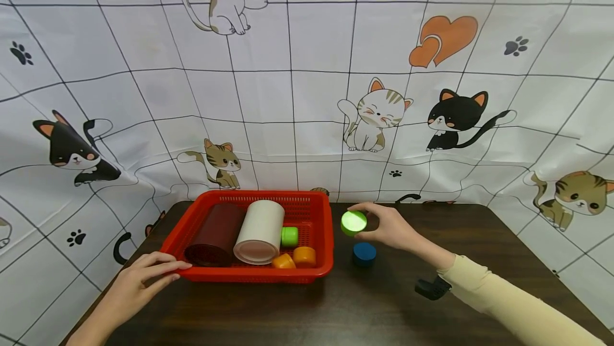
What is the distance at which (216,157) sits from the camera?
651 millimetres

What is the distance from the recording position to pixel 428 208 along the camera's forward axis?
0.74m

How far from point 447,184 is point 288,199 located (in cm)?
45.0

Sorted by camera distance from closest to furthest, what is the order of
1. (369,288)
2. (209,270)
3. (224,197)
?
(209,270) < (369,288) < (224,197)

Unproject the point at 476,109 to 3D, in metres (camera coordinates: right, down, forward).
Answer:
(0.358, -0.152, 0.497)

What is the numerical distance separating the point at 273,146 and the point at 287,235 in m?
0.24

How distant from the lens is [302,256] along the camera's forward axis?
1.693ft

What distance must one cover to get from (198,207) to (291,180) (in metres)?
0.25

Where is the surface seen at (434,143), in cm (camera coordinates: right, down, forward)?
(31.2, -8.0, 58.0)

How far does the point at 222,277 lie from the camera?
0.46m

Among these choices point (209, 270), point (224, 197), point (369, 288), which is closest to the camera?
point (209, 270)

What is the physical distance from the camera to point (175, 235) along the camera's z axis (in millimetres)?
497

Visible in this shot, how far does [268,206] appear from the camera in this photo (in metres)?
0.59

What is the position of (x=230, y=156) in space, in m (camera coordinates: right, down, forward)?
(-0.216, -0.049, 0.628)

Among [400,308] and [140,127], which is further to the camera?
[140,127]

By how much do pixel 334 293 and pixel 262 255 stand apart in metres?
0.18

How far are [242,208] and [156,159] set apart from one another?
10.31 inches

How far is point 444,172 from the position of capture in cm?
62.9

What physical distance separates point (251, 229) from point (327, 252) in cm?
18.7

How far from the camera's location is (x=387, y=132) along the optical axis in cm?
52.9

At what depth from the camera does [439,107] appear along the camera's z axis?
51.9 cm

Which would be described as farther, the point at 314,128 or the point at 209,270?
the point at 314,128

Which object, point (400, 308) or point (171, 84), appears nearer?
point (400, 308)
